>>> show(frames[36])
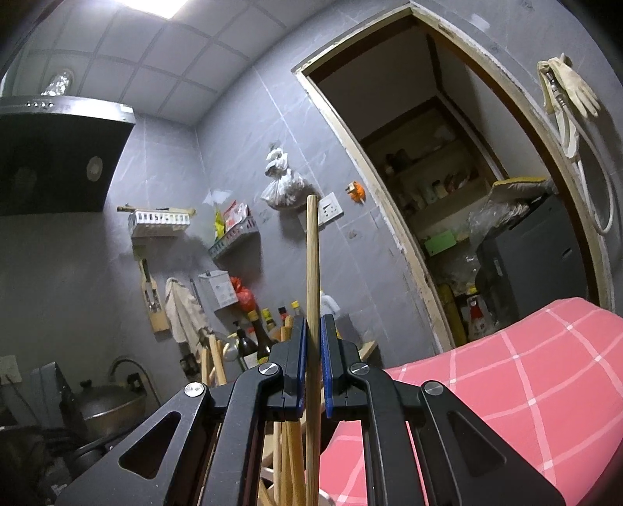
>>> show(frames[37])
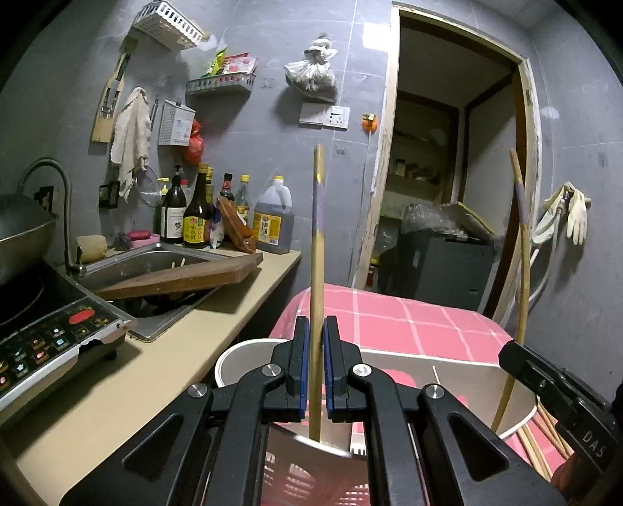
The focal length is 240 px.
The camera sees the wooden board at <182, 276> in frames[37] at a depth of 351 millimetres.
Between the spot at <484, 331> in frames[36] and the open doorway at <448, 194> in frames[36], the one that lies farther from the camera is the open doorway at <448, 194> in frames[36].
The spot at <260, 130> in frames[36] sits 1013 millimetres from the camera.
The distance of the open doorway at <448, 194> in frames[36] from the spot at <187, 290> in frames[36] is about 1954 millimetres.
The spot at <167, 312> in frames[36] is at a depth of 761 millimetres.
